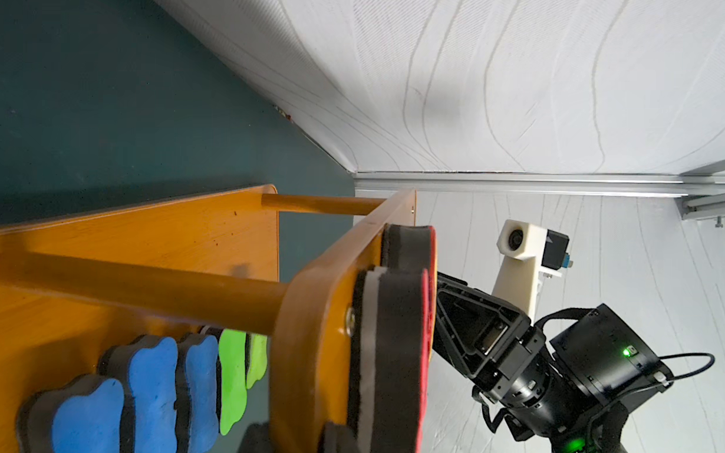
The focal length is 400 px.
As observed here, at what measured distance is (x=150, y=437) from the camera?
0.185 metres

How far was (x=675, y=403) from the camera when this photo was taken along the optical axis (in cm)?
75.8

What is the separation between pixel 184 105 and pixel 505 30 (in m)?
0.226

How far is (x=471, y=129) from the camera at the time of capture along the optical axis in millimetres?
522

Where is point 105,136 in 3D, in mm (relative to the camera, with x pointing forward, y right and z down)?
(187, -133, -44)

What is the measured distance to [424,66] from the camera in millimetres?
344

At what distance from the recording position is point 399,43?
300 millimetres

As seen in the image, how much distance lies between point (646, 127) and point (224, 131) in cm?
48.0

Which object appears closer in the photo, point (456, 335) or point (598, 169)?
point (456, 335)

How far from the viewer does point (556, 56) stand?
0.339m

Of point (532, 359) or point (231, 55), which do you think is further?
point (532, 359)

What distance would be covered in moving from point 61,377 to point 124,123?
124 mm

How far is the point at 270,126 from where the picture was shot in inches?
15.12

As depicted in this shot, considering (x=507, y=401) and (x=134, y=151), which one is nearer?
(x=134, y=151)

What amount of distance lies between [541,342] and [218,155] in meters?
0.296

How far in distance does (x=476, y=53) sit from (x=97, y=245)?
0.293m

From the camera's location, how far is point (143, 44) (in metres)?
0.210

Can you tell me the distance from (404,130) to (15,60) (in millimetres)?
438

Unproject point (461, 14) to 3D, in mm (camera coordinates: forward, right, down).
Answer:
(265, 60, -127)

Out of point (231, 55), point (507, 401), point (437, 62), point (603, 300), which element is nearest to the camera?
point (231, 55)

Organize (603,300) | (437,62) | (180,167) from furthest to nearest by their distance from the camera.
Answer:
(603,300) → (437,62) → (180,167)

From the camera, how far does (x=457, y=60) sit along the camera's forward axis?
334mm

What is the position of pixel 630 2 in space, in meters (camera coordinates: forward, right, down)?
(0.270, 0.159, -0.128)
